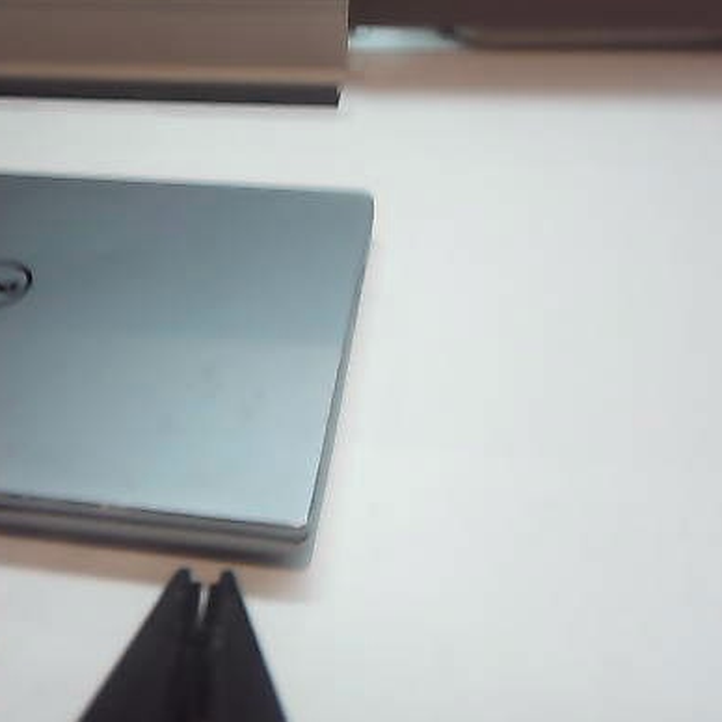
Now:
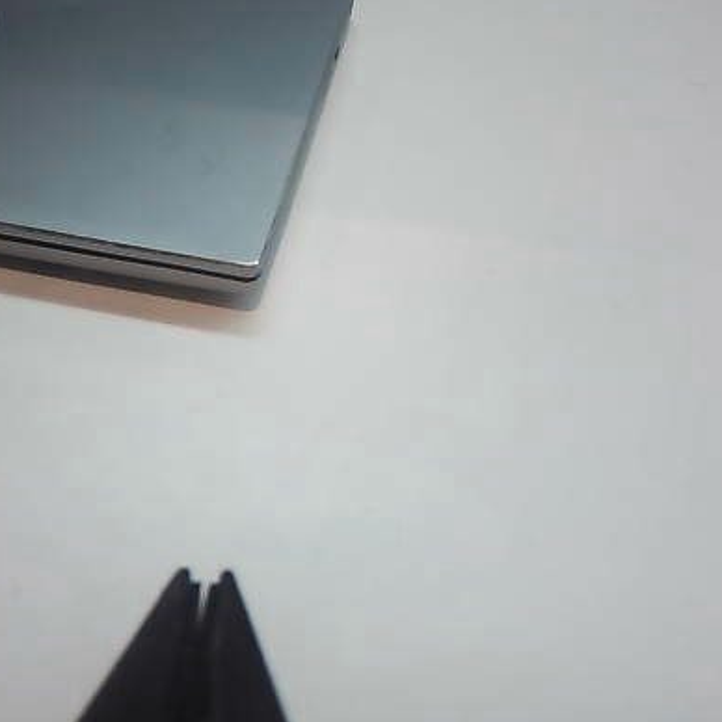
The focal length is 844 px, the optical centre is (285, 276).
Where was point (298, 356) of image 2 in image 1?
[358, 622]
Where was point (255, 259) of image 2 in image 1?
[304, 517]
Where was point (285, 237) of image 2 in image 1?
[331, 479]
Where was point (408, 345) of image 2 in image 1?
[474, 599]
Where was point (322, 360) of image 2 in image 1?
[385, 625]
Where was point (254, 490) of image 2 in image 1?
out of view
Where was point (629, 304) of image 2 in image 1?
[702, 529]
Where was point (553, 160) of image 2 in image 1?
[595, 368]
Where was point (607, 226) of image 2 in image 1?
[663, 438]
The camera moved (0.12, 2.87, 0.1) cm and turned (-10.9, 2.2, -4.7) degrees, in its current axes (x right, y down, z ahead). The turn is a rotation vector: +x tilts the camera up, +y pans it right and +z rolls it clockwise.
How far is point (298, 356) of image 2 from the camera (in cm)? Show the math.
In image 1: (358, 622)
Lens distortion: small
With the camera's turn undone = (358, 622) rotated by (10.9, -2.2, 4.7) degrees = (302, 449)
Shift in y = 449 - 356 = 93 px
Pixels from centre = 449 - 276 = 173 px
Depth = (focal length × move down - pixels from centre × move ahead) / shift = (844 × 2.87 - 173 × 0.1) / 93 = (2422.28 - 17.3) / 93 = 2404.98 / 93 = 25.9 cm
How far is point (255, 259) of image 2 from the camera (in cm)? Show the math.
In image 1: (304, 517)
Lens distortion: small
With the camera's turn undone = (304, 517) rotated by (10.9, -2.2, 4.7) degrees = (259, 350)
Shift in y = 350 - 259 = 91 px
Pixels from centre = 350 - 276 = 74 px
Depth = (focal length × move down - pixels from centre × move ahead) / shift = (844 × 2.87 - 74 × 0.1) / 91 = (2422.28 - 7.4) / 91 = 2414.88 / 91 = 26.5 cm
